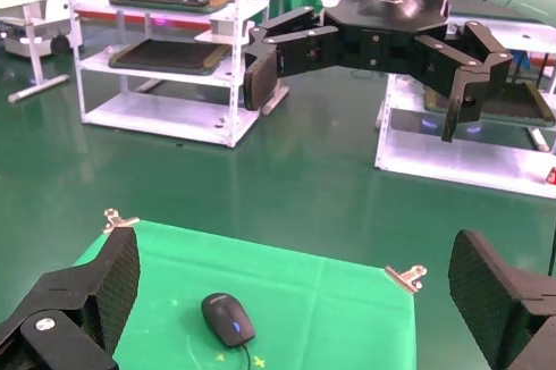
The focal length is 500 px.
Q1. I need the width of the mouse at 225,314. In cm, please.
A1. 5.7 centimeters.

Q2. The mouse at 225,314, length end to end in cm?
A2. 9.2 centimeters.

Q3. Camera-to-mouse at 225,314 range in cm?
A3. 73.3 centimeters.

